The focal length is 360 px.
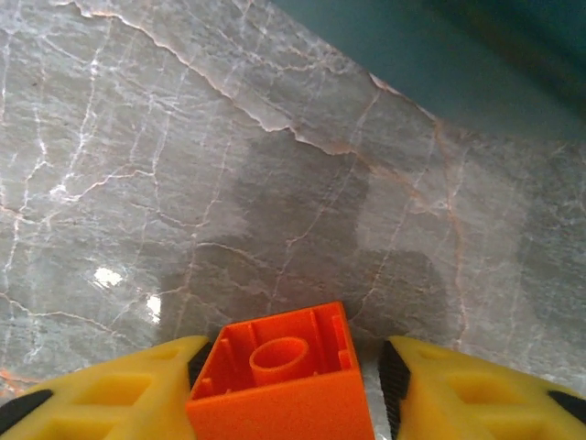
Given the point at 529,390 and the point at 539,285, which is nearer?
the point at 529,390

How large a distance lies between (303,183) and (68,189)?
59 mm

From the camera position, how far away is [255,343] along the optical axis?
86 mm

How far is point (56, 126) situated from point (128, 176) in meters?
0.021

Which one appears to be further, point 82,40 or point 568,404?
point 82,40

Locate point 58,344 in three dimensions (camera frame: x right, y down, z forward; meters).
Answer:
(-0.064, 0.034, 0.095)

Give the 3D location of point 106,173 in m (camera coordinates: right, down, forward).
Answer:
(-0.047, -0.011, 0.088)

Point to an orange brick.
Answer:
(285,376)

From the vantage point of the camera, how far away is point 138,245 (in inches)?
3.56

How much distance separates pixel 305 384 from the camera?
61mm

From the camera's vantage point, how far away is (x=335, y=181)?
0.086 metres

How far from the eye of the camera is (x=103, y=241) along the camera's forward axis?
0.091 meters

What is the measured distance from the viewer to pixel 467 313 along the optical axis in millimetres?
91

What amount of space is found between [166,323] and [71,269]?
1.10 inches

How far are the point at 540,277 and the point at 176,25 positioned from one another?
10.7 cm

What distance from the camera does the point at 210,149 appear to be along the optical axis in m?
0.086

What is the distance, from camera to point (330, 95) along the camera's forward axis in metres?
0.083
